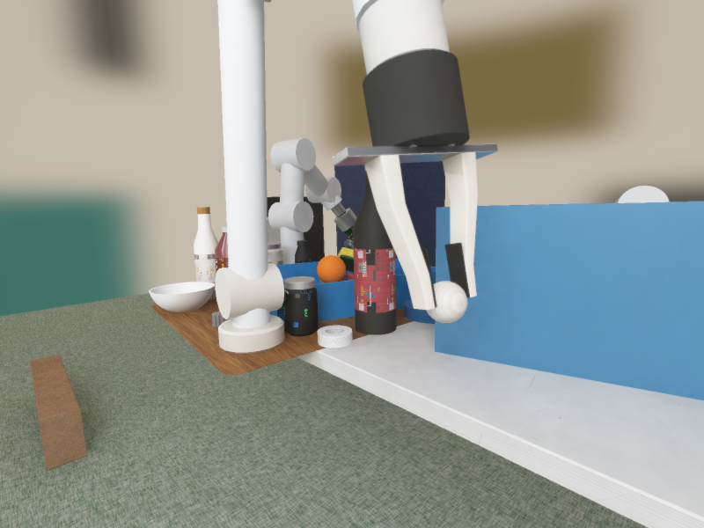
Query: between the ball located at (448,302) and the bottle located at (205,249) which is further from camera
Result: bottle
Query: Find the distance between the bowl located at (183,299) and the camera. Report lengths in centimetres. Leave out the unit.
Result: 78.7
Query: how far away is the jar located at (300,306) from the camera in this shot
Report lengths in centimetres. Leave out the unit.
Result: 63.4
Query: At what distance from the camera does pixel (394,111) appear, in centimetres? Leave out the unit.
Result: 23.4
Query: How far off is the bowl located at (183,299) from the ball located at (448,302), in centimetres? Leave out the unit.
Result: 68.5
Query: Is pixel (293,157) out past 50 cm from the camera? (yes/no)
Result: Yes.
